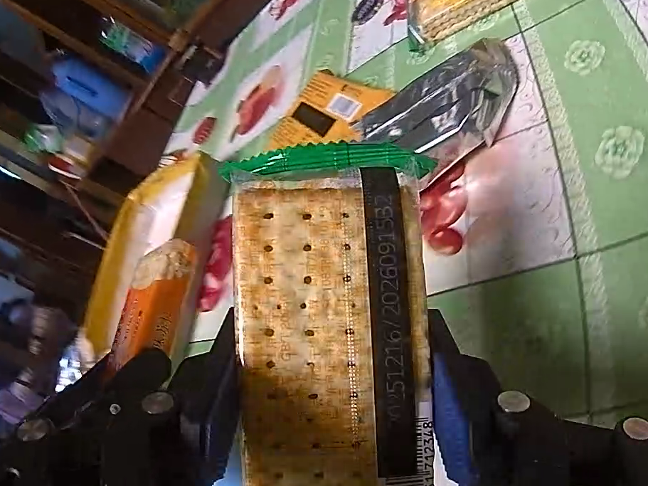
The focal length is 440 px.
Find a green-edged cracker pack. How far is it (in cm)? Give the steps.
Position in the image: (328, 343)
Edges: (242, 361), (428, 350)
Apparent size = √((428 - 242)² + (361 - 350)²) = 186 px
Real size ≈ 4.4 cm
Distance from the camera = focal length × real size / apparent size = 440 × 4.4 / 186 = 10.4 cm
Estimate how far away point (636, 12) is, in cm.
15.9
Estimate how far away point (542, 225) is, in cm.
16.2
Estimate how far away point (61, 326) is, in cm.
291.0
